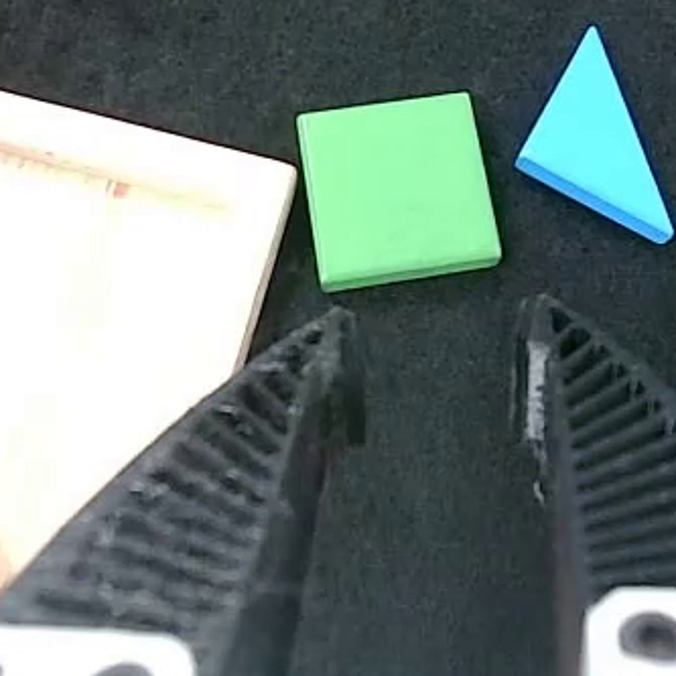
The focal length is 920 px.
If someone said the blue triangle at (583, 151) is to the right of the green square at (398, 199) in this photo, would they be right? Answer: yes
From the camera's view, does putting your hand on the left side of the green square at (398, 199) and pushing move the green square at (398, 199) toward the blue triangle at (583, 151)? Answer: yes
